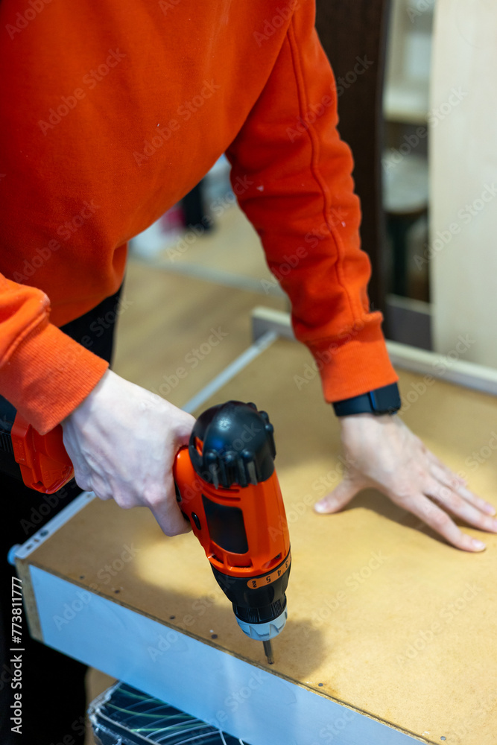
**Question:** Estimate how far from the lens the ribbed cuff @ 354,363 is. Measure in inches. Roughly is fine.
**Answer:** ~51 in

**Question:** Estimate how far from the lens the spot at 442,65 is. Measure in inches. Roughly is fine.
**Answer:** ~70 in

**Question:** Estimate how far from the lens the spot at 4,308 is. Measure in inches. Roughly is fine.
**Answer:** ~38 in

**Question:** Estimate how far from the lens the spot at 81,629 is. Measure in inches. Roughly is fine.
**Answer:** ~51 in

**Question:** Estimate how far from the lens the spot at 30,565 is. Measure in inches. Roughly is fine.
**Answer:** ~51 in

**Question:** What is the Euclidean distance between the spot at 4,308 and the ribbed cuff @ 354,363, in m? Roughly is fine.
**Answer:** ~0.48 m

